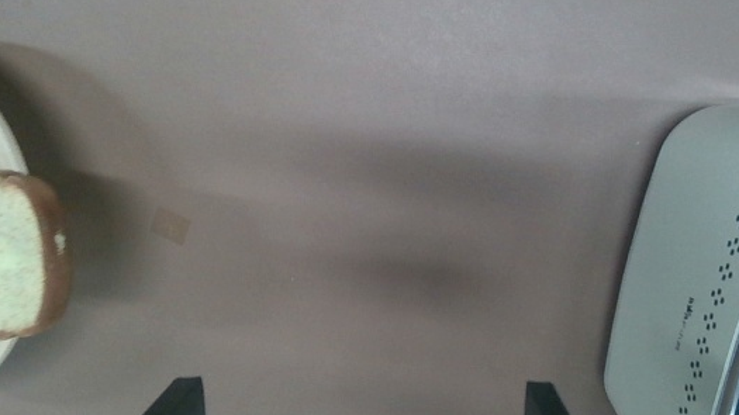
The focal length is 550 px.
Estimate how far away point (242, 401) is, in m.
0.47
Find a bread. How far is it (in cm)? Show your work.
Location: (10, 239)
Edges: (11, 173), (11, 336)
Apparent size = 336 - 173 = 163 px
Physical size ≈ 12.5 cm
Distance = focal length · physical size / apparent size = 550 · 12.5 / 163 = 42.2 cm
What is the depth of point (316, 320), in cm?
44.5
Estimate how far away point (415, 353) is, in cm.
44.4
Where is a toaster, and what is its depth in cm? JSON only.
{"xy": [729, 363], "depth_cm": 24.9}
